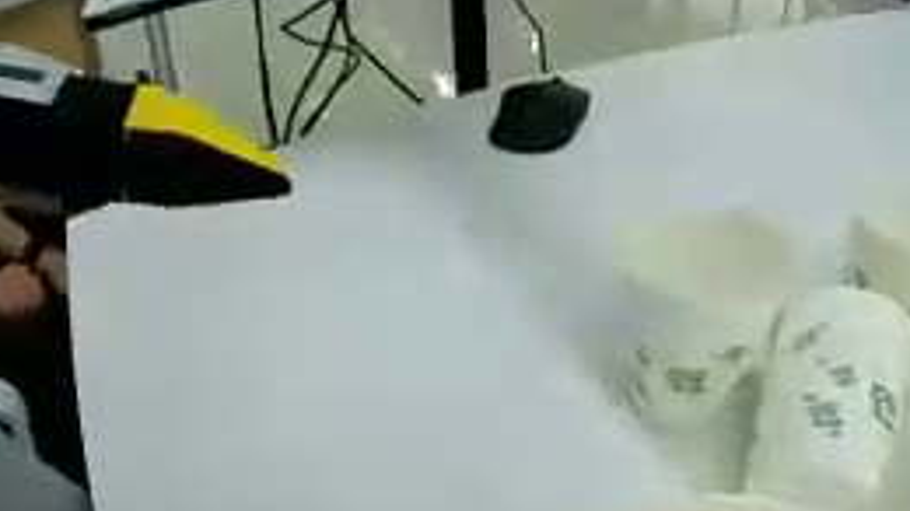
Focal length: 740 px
In image pixel coordinates, with x growing rightward, does the paper cup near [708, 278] have a larger x value than the computer mouse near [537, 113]?
=> yes
If the photo is cropped starting at the upper edge, would the computer mouse be removed before the paper cup?
=> yes
In the image, which direction should the computer mouse be nudged to increase its distance from the paper cup, left or right?
=> left
Suppose you tipped the photo onto its side so its top edge faced right. Which of the computer mouse or the paper cup would sit nearer the left edge?
=> the paper cup
